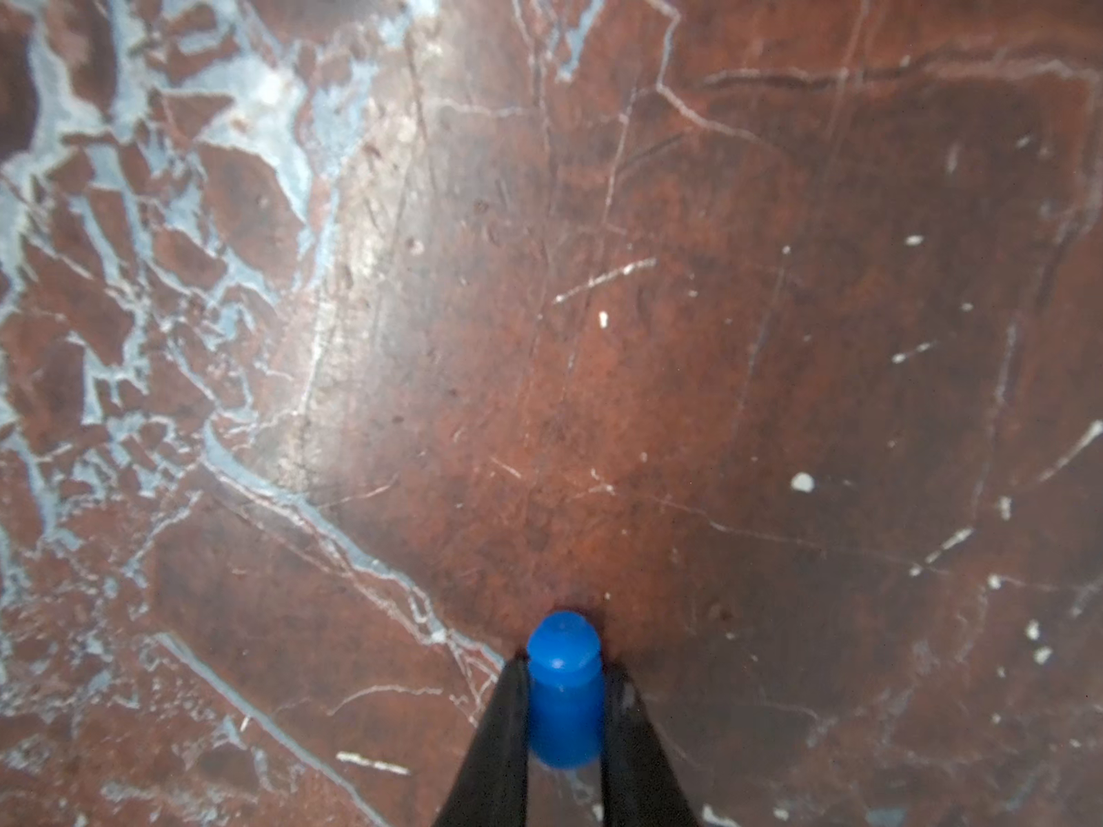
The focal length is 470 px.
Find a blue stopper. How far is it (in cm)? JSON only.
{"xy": [564, 664], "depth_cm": 8.6}
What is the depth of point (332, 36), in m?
0.075
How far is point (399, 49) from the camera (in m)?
0.075
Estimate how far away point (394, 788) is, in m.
0.102
